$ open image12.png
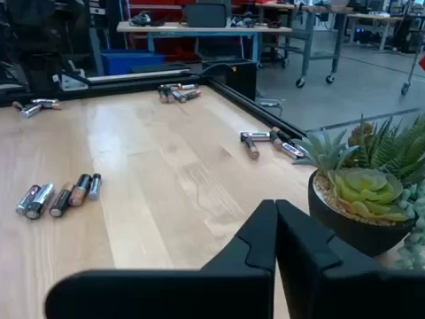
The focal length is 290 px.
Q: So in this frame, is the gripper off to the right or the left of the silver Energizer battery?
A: Right.
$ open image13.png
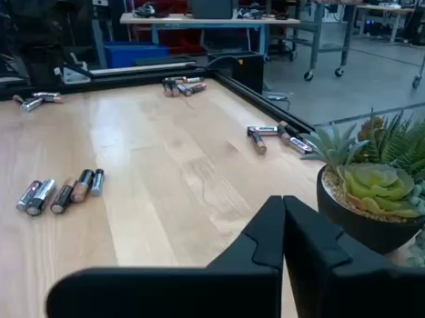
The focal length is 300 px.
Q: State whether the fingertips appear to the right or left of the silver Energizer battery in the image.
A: Right.
